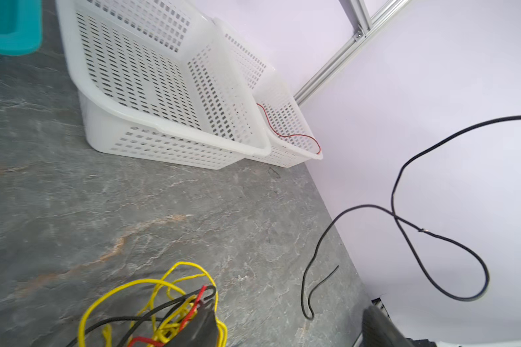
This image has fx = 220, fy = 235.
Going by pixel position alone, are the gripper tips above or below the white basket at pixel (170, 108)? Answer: below
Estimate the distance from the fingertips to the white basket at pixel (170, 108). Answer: 41.5 centimeters
